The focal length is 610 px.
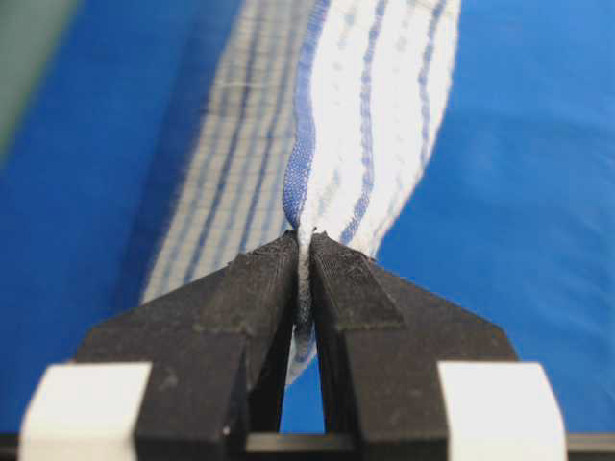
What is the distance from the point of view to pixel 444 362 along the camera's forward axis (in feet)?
0.26

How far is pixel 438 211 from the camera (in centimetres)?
34.8

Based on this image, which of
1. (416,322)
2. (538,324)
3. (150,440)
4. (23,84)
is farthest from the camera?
(23,84)

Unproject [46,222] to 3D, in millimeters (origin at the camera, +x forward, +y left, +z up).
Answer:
(378, 155, 3)

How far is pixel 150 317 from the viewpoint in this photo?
0.324 feet

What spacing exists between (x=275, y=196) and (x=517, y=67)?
0.18m

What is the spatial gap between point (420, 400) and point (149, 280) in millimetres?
293

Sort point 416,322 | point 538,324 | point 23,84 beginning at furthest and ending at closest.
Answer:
point 23,84 → point 538,324 → point 416,322

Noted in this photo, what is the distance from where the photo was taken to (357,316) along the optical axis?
98mm

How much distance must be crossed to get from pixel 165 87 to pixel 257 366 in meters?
0.35

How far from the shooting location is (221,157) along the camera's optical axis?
0.38 meters

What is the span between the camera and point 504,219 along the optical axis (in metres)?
0.34

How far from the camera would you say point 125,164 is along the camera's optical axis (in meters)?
0.39

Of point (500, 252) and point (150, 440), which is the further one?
point (500, 252)

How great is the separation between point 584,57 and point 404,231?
0.558 feet

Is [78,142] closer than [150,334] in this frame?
No

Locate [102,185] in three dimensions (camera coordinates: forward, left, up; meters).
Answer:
(0.385, 0.122, 0.026)

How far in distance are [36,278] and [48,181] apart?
0.07m

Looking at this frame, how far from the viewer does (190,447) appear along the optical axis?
6.8 centimetres

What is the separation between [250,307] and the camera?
3.98 inches

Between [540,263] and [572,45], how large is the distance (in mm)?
158

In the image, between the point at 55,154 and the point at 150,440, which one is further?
the point at 55,154

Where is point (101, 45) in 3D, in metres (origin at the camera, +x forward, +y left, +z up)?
(0.445, 0.143, 0.132)
